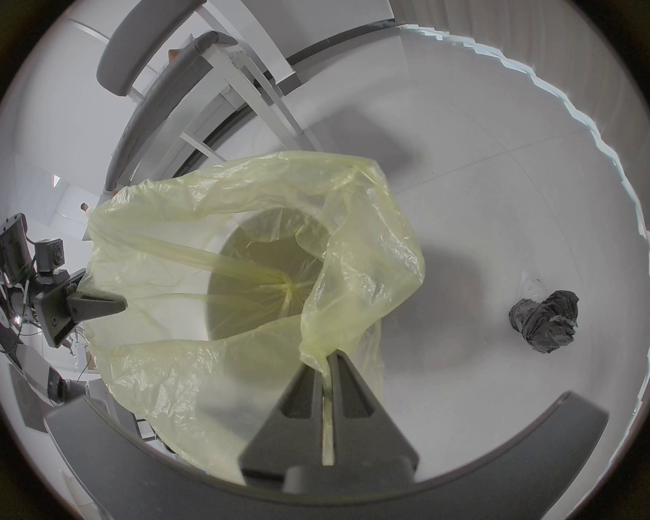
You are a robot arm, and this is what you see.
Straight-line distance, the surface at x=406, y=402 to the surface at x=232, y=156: 124.1 centimeters.
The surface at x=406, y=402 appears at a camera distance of 27.4 centimeters.
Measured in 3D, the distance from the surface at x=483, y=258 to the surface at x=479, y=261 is 1.0 centimeters.
